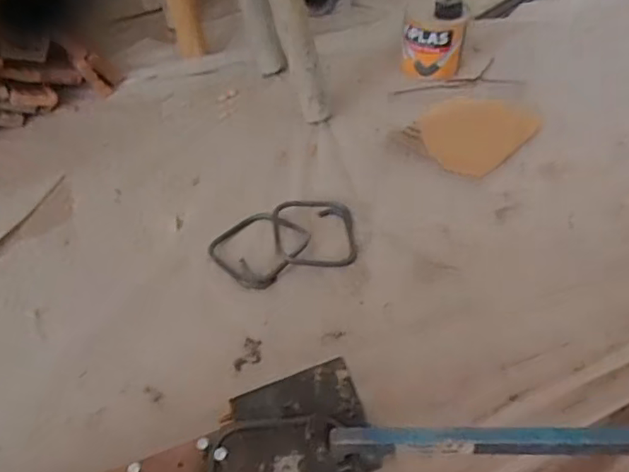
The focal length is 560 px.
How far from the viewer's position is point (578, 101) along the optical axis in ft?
2.66

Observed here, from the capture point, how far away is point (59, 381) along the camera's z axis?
56.7 centimetres

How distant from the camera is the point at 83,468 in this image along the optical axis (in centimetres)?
50.3

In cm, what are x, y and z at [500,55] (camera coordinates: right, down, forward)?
(29.0, -28.2, 88.2)

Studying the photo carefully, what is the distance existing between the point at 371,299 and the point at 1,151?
55.9 centimetres

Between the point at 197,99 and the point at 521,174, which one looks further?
the point at 197,99

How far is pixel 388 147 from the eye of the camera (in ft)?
2.47

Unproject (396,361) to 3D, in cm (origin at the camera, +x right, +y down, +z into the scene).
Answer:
(8.1, 12.4, 55.8)

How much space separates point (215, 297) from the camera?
0.61 meters

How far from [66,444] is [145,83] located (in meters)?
0.56

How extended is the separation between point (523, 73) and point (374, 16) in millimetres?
305

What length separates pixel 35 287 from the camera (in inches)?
25.24

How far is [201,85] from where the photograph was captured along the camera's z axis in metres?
0.88

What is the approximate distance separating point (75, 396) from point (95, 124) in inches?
16.87

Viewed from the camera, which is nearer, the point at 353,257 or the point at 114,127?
the point at 353,257

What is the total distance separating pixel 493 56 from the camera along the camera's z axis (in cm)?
88.0

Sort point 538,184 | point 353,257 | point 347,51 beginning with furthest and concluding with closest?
point 347,51 → point 538,184 → point 353,257

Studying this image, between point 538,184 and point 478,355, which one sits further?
point 538,184

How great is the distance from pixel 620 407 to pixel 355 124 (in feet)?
1.55

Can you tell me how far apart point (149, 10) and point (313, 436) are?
896mm

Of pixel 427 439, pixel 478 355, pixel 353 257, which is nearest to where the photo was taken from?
pixel 427 439

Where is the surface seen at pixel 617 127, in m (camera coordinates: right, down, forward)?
(0.420, -0.151, 0.783)

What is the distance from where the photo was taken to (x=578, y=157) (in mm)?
738
